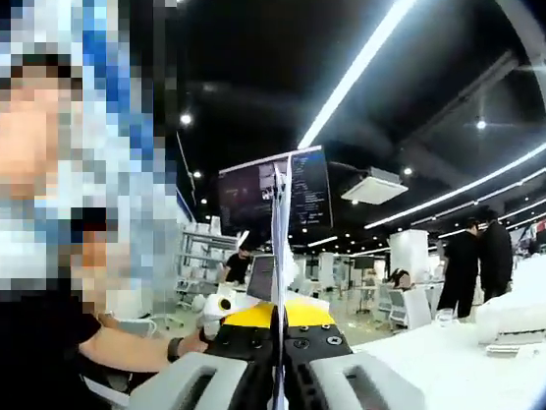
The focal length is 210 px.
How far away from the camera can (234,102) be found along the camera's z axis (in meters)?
2.29

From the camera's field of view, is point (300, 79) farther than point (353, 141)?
No

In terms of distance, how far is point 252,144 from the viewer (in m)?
2.98

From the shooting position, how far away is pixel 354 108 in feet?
7.14

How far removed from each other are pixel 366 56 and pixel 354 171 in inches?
89.37

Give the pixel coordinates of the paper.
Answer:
(280, 257)

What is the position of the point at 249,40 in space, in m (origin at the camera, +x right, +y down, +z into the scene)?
(-0.233, -1.578, 1.521)

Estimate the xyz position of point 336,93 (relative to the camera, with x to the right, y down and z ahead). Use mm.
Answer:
(572, -1023, 1644)

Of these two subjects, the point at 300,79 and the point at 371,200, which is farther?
the point at 371,200

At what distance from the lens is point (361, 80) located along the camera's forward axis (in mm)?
1788

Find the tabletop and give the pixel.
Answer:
(455, 365)

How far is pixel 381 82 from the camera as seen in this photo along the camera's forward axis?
1739 millimetres

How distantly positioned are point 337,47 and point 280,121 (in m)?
1.23

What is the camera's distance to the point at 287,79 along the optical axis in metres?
1.92

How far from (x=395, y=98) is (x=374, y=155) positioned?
3.707 ft

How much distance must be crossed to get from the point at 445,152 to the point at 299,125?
2.41 m

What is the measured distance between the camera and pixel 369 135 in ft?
8.28

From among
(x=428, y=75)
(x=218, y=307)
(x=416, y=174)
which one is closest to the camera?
(x=218, y=307)

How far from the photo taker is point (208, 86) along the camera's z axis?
205.2cm
